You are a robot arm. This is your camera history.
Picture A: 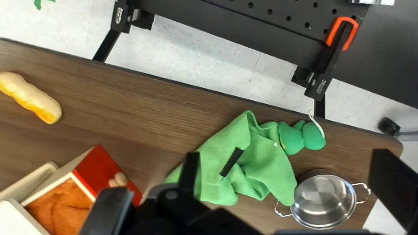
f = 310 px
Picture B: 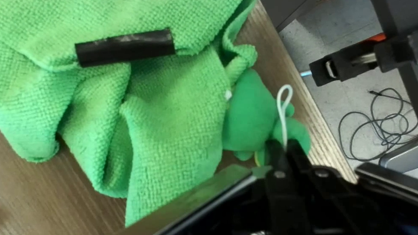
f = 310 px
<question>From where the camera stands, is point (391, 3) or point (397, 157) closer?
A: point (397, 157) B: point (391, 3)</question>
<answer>B</answer>
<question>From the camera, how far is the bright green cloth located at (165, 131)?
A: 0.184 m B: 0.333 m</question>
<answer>A</answer>
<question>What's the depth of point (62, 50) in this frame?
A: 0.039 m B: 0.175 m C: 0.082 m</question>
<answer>B</answer>
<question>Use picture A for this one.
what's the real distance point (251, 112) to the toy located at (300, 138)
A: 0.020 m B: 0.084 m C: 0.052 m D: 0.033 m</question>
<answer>B</answer>
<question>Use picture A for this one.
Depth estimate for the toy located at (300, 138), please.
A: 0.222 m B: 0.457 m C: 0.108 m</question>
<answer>B</answer>
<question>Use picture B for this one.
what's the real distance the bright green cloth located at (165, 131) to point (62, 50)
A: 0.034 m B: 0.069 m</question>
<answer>B</answer>
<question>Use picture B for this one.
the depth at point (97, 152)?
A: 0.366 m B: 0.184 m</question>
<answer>B</answer>
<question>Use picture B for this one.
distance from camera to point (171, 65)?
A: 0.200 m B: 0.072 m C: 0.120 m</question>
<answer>A</answer>
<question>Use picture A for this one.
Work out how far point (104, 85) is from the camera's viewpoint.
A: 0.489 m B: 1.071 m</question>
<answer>A</answer>
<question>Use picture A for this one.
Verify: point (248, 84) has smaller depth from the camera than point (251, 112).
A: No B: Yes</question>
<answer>A</answer>
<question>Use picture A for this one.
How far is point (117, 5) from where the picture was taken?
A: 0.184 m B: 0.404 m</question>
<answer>B</answer>
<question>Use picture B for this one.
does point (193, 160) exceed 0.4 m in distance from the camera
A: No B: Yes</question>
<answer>A</answer>
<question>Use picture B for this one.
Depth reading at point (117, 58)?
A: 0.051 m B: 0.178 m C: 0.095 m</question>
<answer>B</answer>
